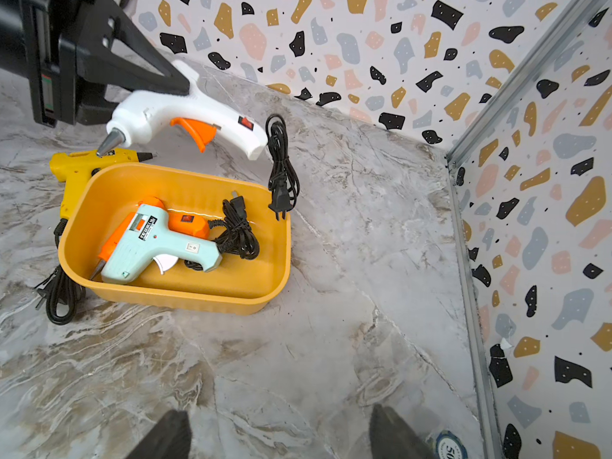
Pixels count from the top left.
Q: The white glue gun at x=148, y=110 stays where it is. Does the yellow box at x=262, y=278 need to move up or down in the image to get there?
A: Up
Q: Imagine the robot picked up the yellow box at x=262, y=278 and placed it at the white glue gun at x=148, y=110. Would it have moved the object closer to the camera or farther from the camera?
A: Closer
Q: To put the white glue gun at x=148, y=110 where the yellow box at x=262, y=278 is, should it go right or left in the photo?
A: Right
